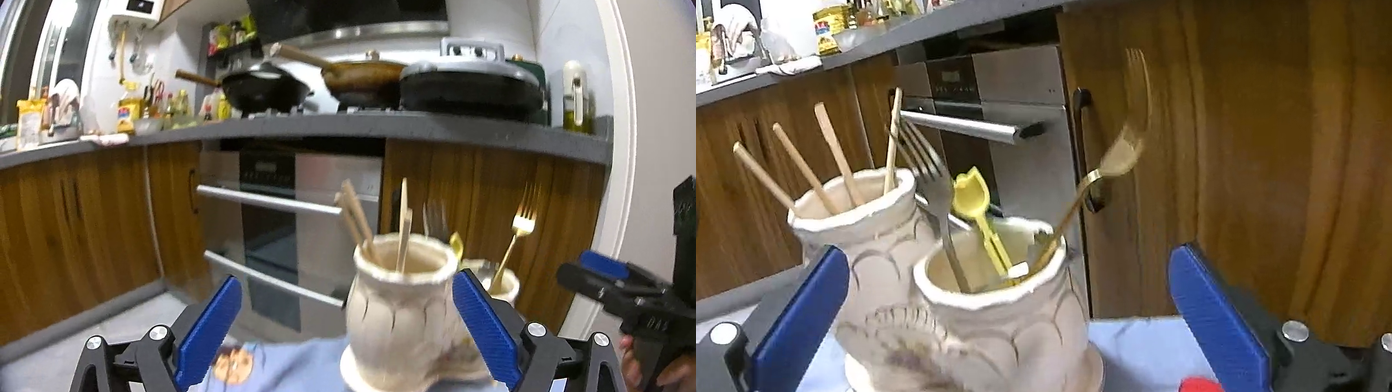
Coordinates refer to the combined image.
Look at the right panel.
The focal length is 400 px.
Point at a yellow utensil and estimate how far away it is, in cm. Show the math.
Location: (981, 221)
Edge pixels: (961, 174), (991, 262)
Size in the image = sqrt((991 - 961)**2 + (262 - 174)**2) = 93 px
Real size ~ 5.5 cm
Distance from the camera = focal length * real size / size in the image = 400 * 5.5 / 93 = 23.7 cm
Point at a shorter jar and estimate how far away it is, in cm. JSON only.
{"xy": [1010, 324], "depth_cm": 16.9}
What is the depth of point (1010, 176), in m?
0.636
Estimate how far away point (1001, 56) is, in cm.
56.4
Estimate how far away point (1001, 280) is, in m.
0.220
